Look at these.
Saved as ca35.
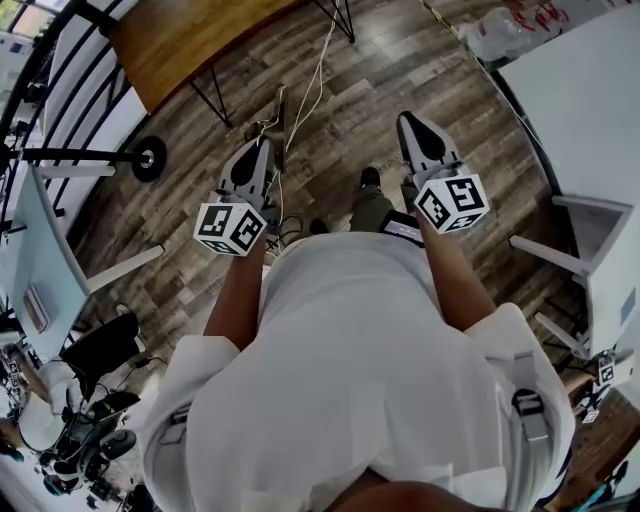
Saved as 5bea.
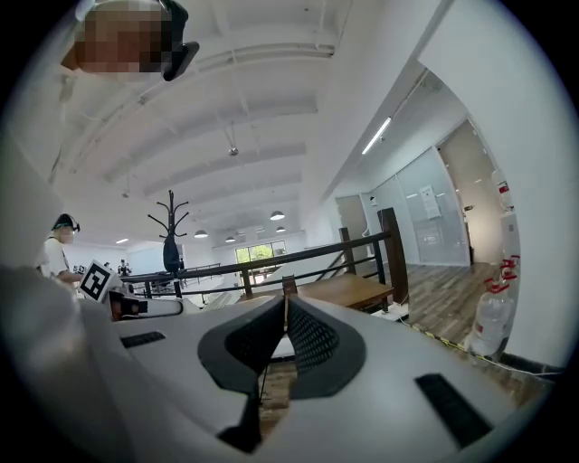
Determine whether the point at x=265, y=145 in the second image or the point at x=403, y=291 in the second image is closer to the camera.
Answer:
The point at x=403, y=291 in the second image
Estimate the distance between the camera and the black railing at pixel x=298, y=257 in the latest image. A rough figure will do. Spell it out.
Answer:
One hundred thirty-one centimetres
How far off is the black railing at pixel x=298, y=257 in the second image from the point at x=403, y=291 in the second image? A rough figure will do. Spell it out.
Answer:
One hundred forty centimetres
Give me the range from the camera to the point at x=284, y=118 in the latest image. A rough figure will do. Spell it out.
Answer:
Two hundred fifty centimetres
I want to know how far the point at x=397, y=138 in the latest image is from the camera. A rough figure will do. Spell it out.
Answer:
Two hundred thirty-four centimetres
